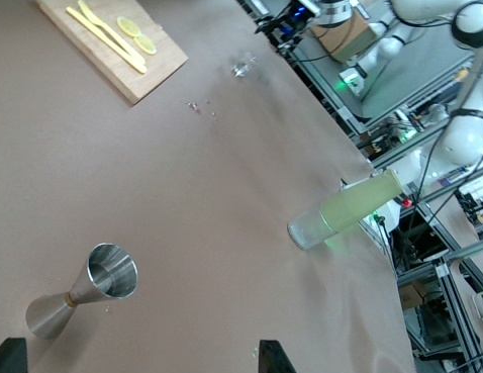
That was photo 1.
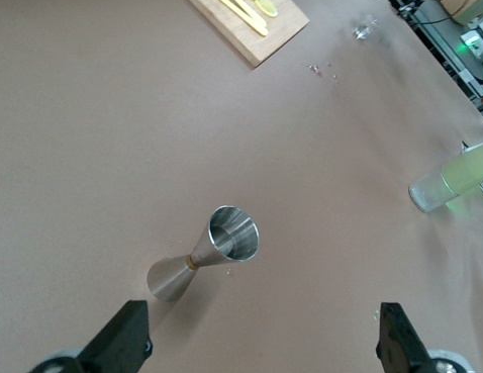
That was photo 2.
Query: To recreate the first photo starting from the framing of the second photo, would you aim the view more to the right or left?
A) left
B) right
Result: B)
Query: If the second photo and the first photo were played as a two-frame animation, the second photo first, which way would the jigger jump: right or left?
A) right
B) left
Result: B)
